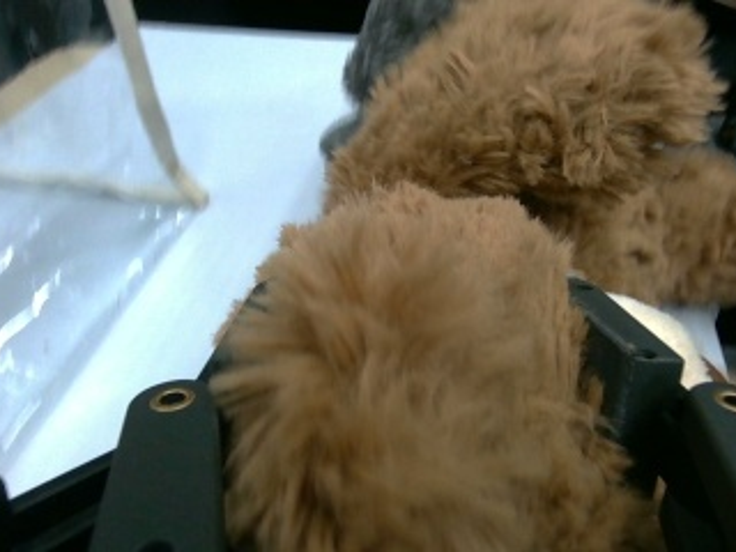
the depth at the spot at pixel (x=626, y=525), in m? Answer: 0.073
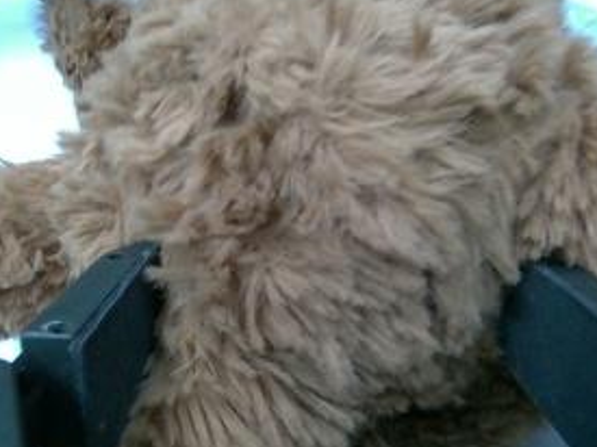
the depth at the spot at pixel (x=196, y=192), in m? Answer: 0.082
